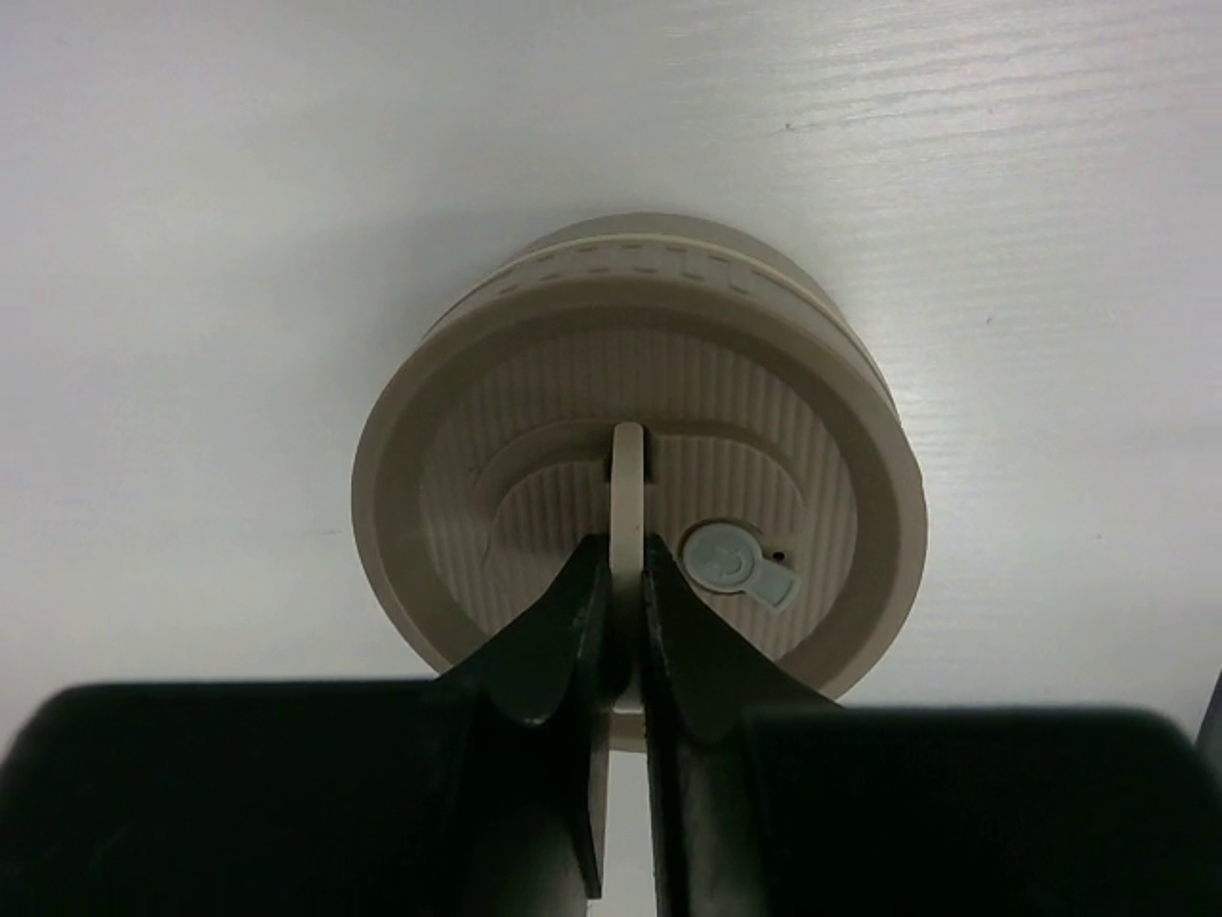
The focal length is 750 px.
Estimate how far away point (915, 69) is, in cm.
15.2
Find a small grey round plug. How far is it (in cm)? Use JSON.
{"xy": [720, 558], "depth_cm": 14.4}
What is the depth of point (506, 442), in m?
0.138
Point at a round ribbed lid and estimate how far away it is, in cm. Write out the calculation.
Location: (821, 442)
Opposite edges: (364, 428), (917, 466)
Size in the image = sqrt((917 - 364)**2 + (466 - 428)**2) = 554 px
True size ~ 10.1 cm
Distance = focal length * true size / size in the image = 750 * 10.1 / 554 = 13.7 cm
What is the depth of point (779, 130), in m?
0.159
